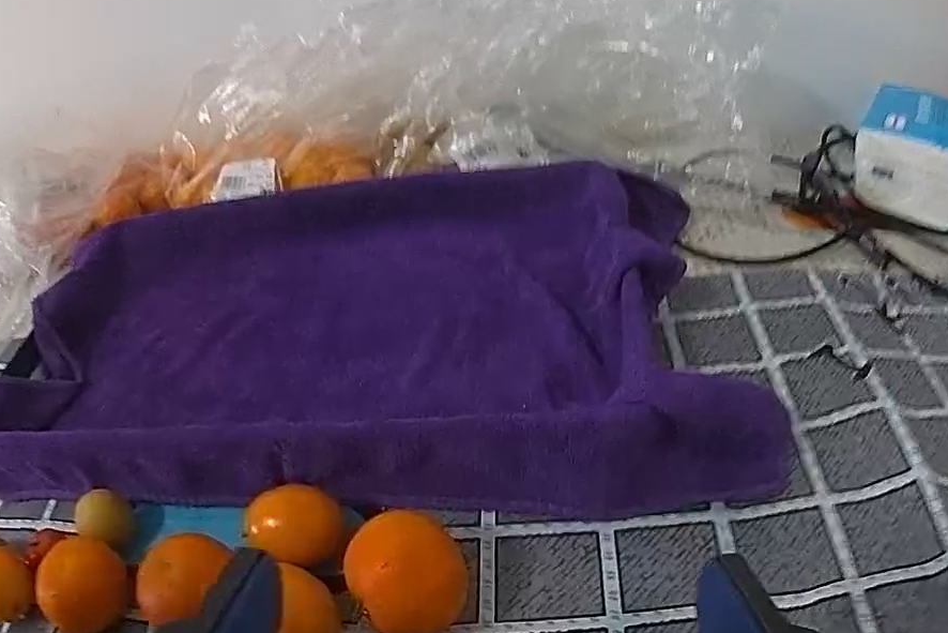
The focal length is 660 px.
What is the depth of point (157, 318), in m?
0.357
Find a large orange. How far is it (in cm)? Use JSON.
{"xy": [406, 569], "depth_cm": 19.4}
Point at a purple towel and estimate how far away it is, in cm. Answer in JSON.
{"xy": [441, 342], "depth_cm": 31.0}
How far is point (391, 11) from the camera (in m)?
0.423
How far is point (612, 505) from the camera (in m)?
0.232
